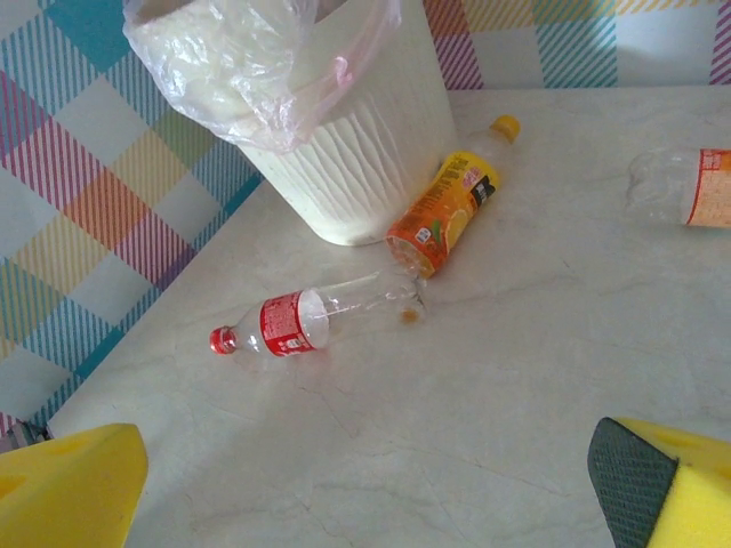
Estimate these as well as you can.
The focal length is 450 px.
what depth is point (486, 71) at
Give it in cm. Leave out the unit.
61.0
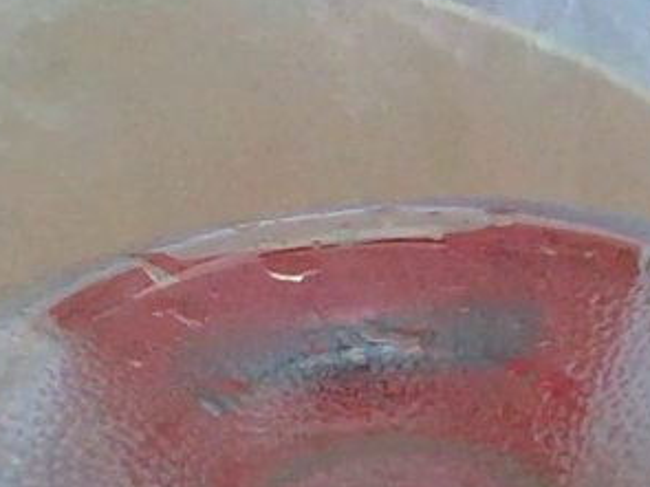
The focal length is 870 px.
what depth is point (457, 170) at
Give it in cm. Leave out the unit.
15.7
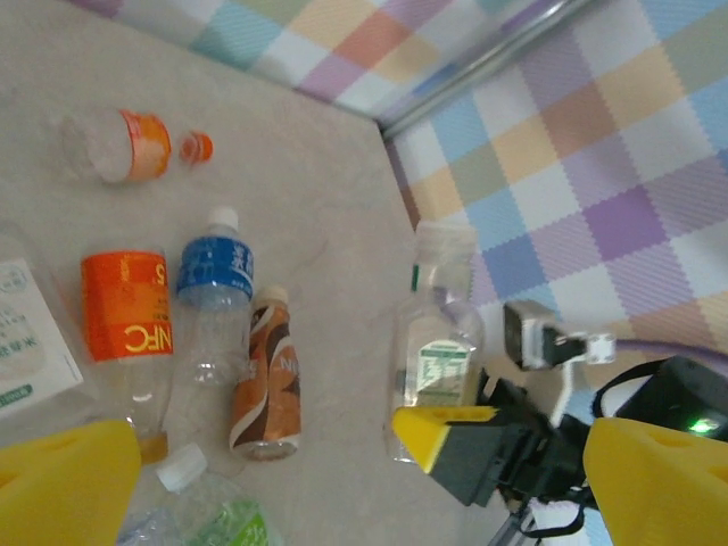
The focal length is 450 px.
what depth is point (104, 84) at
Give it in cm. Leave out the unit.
42.4
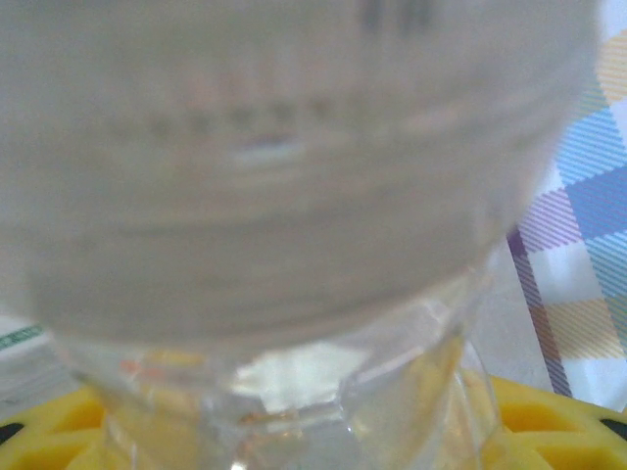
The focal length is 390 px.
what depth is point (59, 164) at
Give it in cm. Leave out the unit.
18.7
